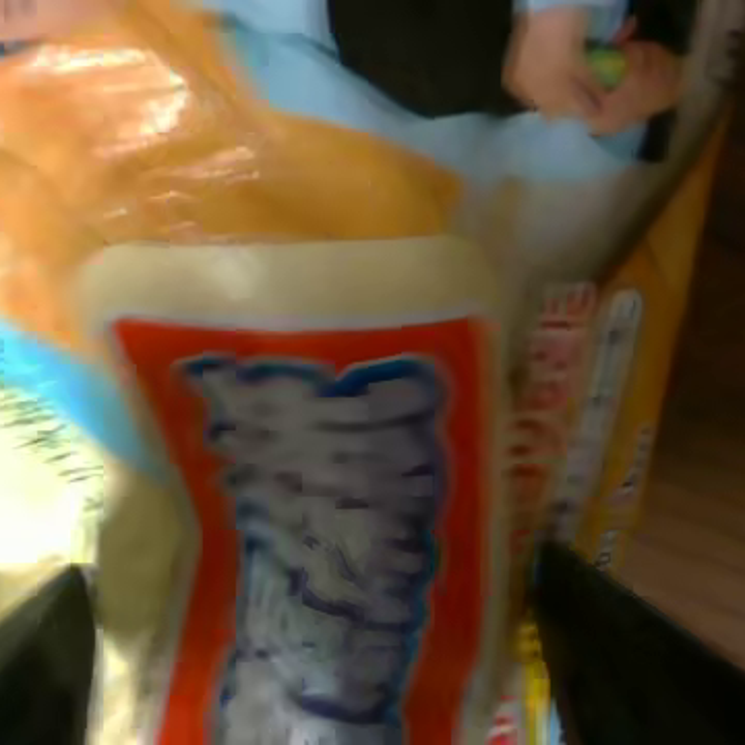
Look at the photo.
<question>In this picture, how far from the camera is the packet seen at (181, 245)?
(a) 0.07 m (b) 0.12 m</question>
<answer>a</answer>
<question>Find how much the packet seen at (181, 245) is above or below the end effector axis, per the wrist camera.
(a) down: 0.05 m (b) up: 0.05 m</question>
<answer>b</answer>
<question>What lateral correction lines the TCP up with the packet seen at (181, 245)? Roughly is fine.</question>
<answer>Left: 0.01 m.</answer>
